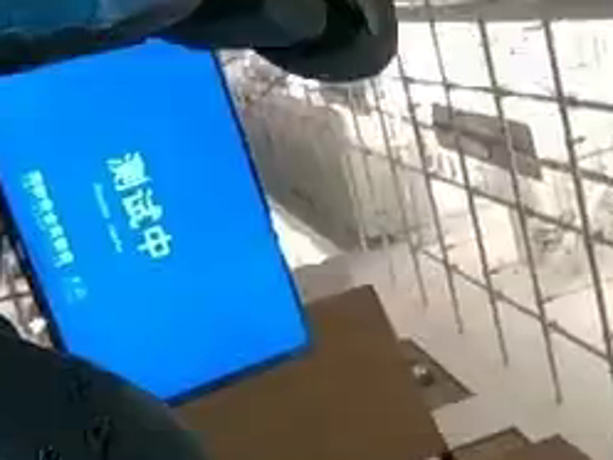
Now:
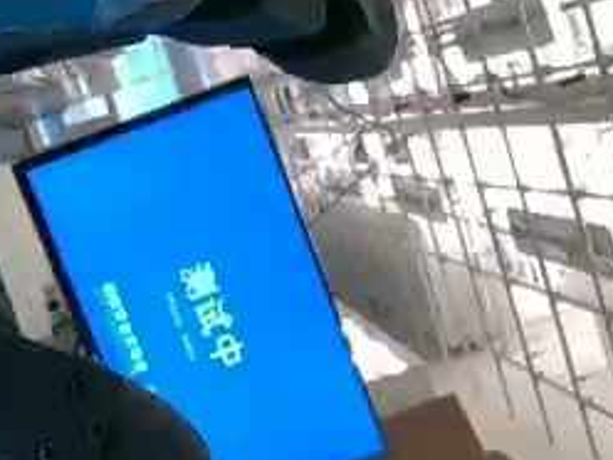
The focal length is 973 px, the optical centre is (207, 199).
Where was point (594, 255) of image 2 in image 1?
[513, 153]
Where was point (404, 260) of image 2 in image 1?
[326, 151]
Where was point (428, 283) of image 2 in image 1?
[350, 174]
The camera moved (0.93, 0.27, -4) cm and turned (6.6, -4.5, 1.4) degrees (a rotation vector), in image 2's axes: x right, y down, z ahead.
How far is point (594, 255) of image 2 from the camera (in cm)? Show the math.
In image 1: (513, 153)
Lens distortion: small
With the camera's turn undone = (513, 153) rotated by (-6.6, 4.5, -1.4) degrees = (600, 257)
Disparity in x = 600 − 594 = 6 px, too small to triangulate
Depth by eye ≈ 464.6 cm
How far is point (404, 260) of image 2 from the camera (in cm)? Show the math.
In image 1: (326, 151)
Lens distortion: small
With the camera's turn undone = (326, 151) rotated by (-6.6, 4.5, -1.4) degrees = (405, 259)
Disparity in x = 405 − 404 = 1 px, too small to triangulate
Depth by eye ≈ 588.3 cm
